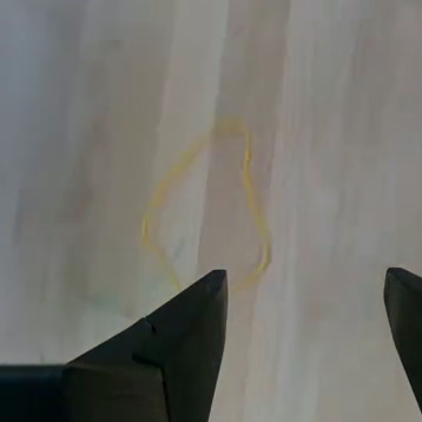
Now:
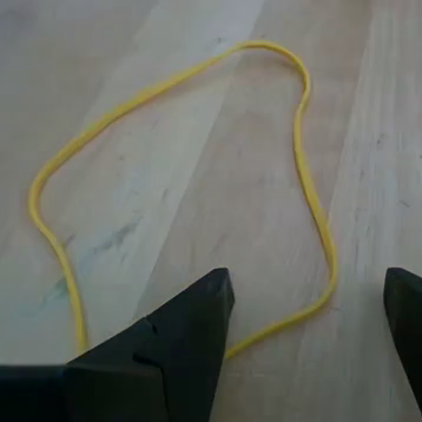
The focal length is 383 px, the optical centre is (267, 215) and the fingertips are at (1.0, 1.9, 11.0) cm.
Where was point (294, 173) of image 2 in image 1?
[247, 202]
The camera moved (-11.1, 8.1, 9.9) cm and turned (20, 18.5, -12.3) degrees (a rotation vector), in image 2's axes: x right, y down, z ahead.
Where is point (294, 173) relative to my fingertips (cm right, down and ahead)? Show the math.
Same point in image 1: (247, 202)
Lens distortion: small
Corrected for the turn = (247, 202) rotated by (-20, -18.5, 12.3) degrees = (99, 325)
Parallax in x = 99 − 294 = -195 px
Pixels from centre = 99 − 267 = -168 px
Depth = (focal length × move right − pixels from centre × move ahead) ÷ parallax = (383 × (-11.1) − (-168) × 9.9) ÷ (-195) = (-4251.3 − (-1663.2)) ÷ (-195) = -2588.1 ÷ (-195) = 13.3 cm
Right of the camera = (x − centre x) × depth ÷ focal length = (294 − 267) × 13.3 ÷ 383 = 0.9 cm
Down from the camera = (y − centre y) × depth ÷ focal length = (173 − 215) × 13.3 ÷ 383 = -1.5 cm
From the fingertips = (right, down, depth) − fingertips = (0.9, -1.5, 13.3) − (1.0, 1.9, 11.0) = (-0.1, -3.4, 2.3) cm
Between the fingers? no
